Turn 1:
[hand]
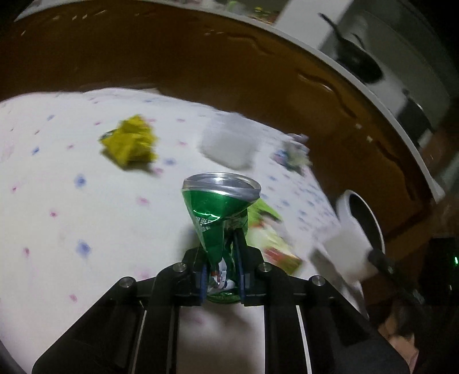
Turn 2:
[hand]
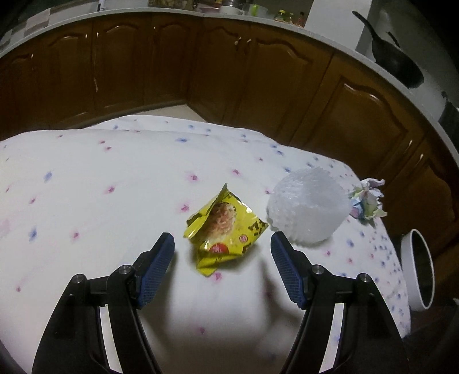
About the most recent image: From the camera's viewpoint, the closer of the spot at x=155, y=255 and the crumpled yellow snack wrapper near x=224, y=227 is the spot at x=155, y=255.
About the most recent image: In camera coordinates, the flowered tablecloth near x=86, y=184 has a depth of 143 mm.
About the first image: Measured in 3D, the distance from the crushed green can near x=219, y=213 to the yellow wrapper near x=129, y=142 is 132 mm.
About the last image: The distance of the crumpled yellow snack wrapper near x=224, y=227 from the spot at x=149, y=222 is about 67 mm.
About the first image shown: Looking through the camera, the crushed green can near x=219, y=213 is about 80 mm away.
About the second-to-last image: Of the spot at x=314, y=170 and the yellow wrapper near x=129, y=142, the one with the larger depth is the spot at x=314, y=170.
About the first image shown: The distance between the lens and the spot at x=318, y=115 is 613 mm.
